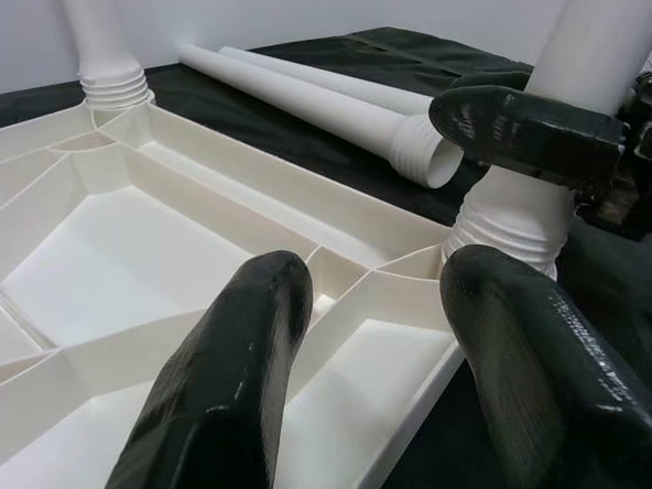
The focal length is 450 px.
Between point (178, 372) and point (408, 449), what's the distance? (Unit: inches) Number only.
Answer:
4.9
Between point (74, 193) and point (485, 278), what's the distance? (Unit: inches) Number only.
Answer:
11.3
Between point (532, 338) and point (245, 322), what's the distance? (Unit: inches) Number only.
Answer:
1.7
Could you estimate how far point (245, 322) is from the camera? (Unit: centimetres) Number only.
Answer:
6.8
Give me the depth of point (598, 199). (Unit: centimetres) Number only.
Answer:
16.8
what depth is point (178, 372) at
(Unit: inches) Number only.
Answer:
2.5
